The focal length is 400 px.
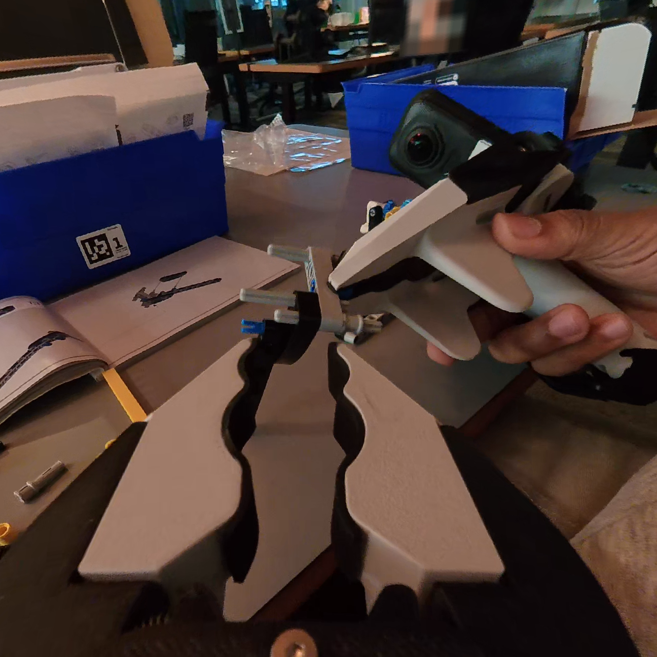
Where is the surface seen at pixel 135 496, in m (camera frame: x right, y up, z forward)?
(-0.037, -0.032, 0.070)

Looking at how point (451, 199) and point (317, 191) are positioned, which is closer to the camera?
point (451, 199)

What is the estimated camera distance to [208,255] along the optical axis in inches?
15.56

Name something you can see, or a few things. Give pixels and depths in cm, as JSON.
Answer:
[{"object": "assembly", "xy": [302, 315], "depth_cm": 13.6}]

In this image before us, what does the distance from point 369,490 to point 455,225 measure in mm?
124

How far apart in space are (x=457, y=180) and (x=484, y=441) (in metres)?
0.137

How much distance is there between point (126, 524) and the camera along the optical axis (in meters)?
0.064

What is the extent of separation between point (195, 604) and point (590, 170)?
65.7 centimetres

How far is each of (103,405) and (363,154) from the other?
51.2 centimetres

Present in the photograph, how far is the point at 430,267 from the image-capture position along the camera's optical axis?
199 mm

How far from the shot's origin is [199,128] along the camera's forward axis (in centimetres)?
38.7

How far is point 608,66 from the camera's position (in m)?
0.443

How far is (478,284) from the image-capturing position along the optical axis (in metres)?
0.156

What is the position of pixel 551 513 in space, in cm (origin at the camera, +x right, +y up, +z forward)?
(9.9, -8.4, 17.6)

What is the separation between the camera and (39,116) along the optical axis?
28.7cm

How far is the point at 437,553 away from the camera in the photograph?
0.207ft
